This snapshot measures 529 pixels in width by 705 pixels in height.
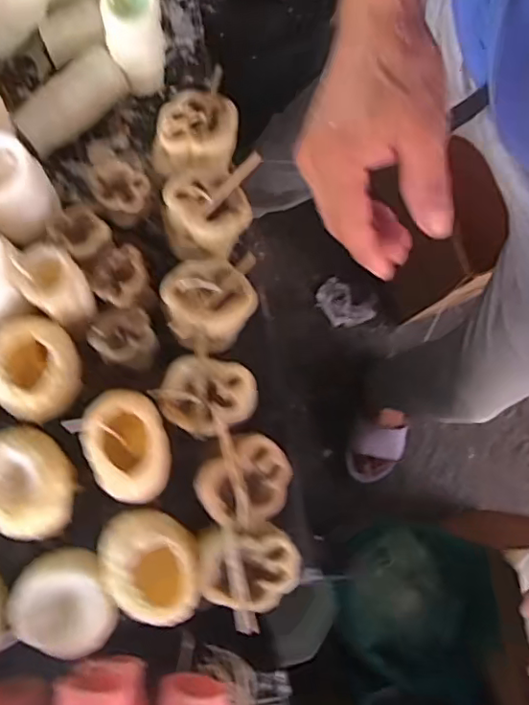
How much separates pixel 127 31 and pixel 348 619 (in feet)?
2.852

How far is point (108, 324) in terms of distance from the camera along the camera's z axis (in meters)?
0.456

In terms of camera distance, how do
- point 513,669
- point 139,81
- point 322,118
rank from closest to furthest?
point 322,118
point 139,81
point 513,669

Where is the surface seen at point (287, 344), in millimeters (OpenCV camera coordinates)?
(38, -17, 1222)

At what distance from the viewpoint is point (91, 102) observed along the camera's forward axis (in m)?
0.517

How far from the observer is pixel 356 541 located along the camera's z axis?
3.216 ft

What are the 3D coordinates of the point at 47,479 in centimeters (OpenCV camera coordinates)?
(-16.8, 9.7, 40.8)

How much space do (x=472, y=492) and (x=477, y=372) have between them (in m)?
0.601

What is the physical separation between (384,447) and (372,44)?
95.0 cm

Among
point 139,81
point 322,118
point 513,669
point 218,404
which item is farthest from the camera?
point 513,669

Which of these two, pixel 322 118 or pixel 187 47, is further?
pixel 187 47

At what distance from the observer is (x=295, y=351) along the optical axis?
4.009 feet

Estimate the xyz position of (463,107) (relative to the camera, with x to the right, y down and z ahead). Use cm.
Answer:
(17.5, -22.4, 55.0)

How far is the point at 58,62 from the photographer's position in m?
0.537

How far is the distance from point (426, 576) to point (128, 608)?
28.74 inches

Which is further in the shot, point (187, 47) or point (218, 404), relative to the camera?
point (187, 47)

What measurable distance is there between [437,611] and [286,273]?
704 millimetres

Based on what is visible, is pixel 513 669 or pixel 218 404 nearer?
pixel 218 404

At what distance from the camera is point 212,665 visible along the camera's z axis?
467mm

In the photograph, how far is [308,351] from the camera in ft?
4.014

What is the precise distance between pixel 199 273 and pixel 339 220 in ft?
0.460

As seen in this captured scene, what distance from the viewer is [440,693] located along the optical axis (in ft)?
3.079

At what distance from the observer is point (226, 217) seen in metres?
0.472
